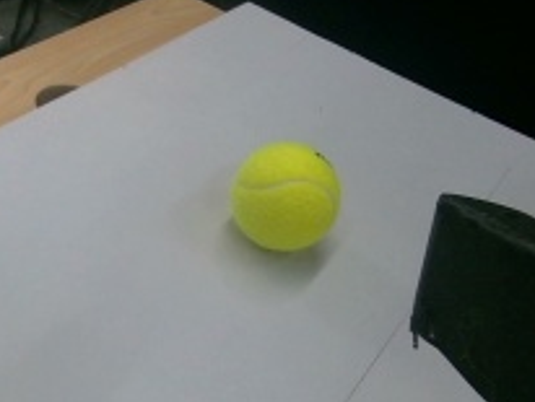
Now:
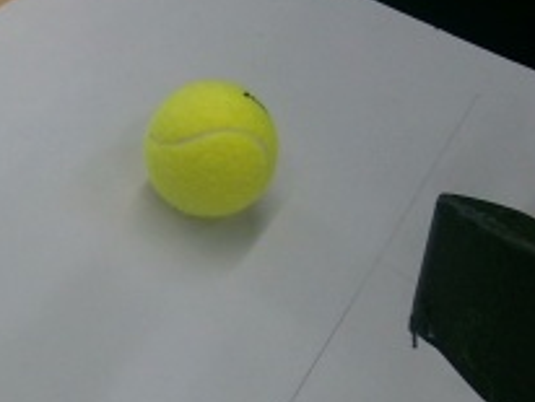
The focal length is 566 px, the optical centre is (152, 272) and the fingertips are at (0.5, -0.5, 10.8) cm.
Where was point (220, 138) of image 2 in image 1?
[296, 186]
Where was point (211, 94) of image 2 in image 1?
[291, 152]
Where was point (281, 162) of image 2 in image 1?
[342, 210]
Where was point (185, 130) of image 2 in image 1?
[269, 179]
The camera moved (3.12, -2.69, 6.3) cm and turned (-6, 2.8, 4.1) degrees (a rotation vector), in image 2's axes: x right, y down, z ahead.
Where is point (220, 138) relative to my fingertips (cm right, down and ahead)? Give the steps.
In image 1: (296, 186)
Lens distortion: small
Without the rotation = (296, 186) rotated by (6, -2.8, -4.1) degrees = (261, 116)
Parallax in x = 261 - 220 = 41 px
Pixels from centre = 261 - 152 = 109 px
Depth = (focal length * move right - pixels from centre * move ahead) / parallax = (566 * 3.12 - 109 * 6.3) / 41 = (1765.92 - 686.7) / 41 = 1079.22 / 41 = 26.3 cm
Right of the camera = (x - centre x) * depth / focal length = (220 - 152) * 26.3 / 566 = 3.2 cm
Down from the camera = (y - centre y) * depth / focal length = (138 - 272) * 26.3 / 566 = -6.2 cm
From the fingertips = (right, down, depth) - fingertips = (3.2, -6.2, 26.3) - (0.5, -0.5, 10.8) = (2.7, -5.7, 15.5) cm
Between the fingers? no
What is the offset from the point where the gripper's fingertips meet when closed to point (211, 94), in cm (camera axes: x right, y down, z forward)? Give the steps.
In image 1: (291, 152)
Lens distortion: small
Without the rotation = (291, 152) rotated by (6, -2.8, -4.1) degrees = (254, 81)
Parallax in x = 254 - 211 = 43 px
Pixels from centre = 254 - 152 = 102 px
Depth = (focal length * move right - pixels from centre * move ahead) / parallax = (566 * 3.12 - 102 * 6.3) / 43 = (1765.92 - 642.6) / 43 = 1123.32 / 43 = 26.1 cm
Right of the camera = (x - centre x) * depth / focal length = (211 - 152) * 26.1 / 566 = 2.7 cm
Down from the camera = (y - centre y) * depth / focal length = (94 - 272) * 26.1 / 566 = -8.2 cm
From the fingertips = (right, down, depth) - fingertips = (2.7, -8.2, 26.1) - (0.5, -0.5, 10.8) = (2.2, -7.7, 15.3) cm
Between the fingers? no
